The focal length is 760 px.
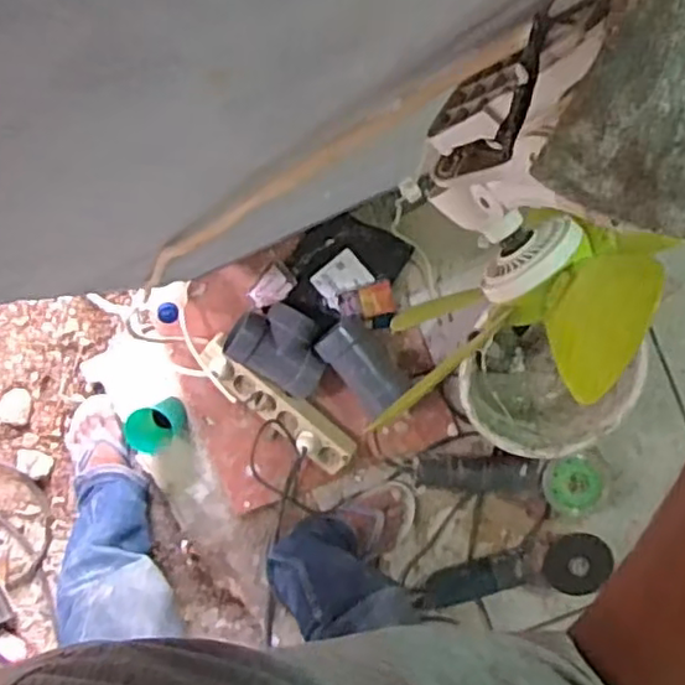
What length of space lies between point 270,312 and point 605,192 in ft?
3.099

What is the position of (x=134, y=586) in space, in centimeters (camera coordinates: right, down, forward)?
(-25.0, 29.4, 89.4)

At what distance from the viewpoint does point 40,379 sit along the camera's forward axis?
1.249 meters

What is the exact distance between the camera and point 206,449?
124.3 cm

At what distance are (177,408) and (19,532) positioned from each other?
395 mm

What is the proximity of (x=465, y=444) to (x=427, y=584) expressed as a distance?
25.2 centimetres

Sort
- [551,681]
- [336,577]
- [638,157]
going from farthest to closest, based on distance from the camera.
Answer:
[336,577], [551,681], [638,157]

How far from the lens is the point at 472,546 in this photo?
4.118 feet

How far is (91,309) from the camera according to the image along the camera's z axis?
4.027 ft

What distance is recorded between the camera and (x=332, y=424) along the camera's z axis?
1208mm

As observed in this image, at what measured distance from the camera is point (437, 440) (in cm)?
121.9

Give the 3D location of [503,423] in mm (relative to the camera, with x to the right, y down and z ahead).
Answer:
(221, 111, 1058)

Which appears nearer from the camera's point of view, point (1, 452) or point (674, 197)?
point (674, 197)

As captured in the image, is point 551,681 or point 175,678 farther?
point 551,681

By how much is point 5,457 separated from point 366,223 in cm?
74.0

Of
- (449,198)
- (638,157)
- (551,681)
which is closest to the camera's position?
(638,157)

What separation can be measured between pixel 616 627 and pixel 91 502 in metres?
1.030

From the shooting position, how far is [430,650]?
30.1 cm

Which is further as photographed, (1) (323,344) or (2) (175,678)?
(1) (323,344)

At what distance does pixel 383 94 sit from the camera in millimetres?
338

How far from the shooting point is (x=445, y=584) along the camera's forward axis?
4.146ft

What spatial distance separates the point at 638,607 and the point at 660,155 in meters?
0.184

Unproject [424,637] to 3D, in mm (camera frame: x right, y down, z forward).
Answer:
(34, 122, 313)
